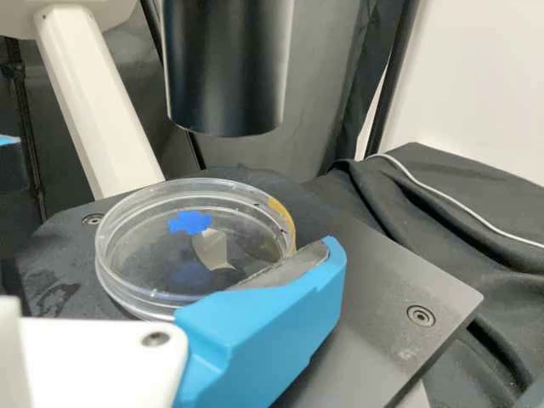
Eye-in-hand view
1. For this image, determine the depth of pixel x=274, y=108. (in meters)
0.139
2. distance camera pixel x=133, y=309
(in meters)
0.150
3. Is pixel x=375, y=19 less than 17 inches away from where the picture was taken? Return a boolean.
false
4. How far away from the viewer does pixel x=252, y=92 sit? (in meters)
0.130
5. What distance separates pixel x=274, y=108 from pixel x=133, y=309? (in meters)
0.098
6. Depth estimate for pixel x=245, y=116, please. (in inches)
5.2
